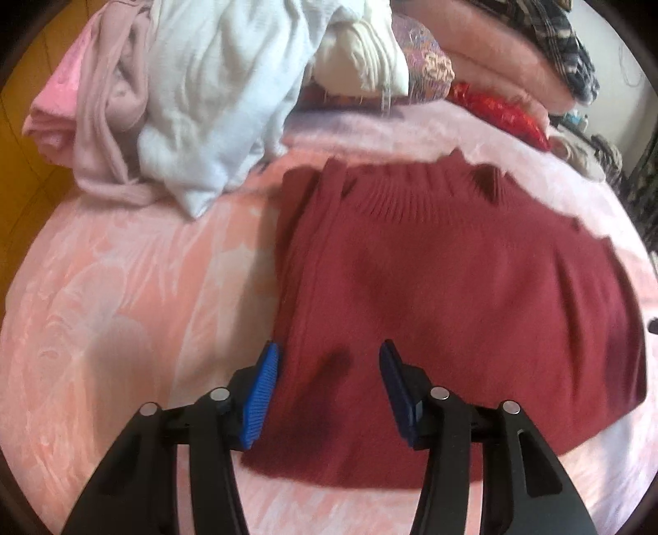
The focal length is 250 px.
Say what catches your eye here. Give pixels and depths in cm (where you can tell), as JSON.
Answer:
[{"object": "white knit", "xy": [214, 95], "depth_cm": 18.1}, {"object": "pale pink garment", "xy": [103, 115]}, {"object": "pink blanket", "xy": [123, 296], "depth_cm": 18.6}, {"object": "dark red knit sweater", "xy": [452, 296], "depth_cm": 15.7}]

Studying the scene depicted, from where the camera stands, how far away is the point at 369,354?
5.53 inches

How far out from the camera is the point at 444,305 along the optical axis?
0.153 m

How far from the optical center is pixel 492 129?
0.397 metres

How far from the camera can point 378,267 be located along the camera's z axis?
0.171 metres

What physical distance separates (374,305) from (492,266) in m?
0.106

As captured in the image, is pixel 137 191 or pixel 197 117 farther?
pixel 137 191

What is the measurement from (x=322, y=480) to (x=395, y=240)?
0.172 metres

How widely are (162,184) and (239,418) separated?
293 mm

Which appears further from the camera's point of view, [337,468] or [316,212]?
[316,212]

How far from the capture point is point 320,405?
0.412ft

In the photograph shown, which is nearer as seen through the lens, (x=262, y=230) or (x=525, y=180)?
(x=262, y=230)

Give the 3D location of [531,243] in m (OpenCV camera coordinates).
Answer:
(0.217, -0.038, 0.203)

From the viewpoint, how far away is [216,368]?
159 mm

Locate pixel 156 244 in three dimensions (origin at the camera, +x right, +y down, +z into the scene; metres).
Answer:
(-0.181, -0.037, 0.222)

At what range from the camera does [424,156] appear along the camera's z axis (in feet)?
0.961

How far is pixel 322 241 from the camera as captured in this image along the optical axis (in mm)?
180

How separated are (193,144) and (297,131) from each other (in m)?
0.176
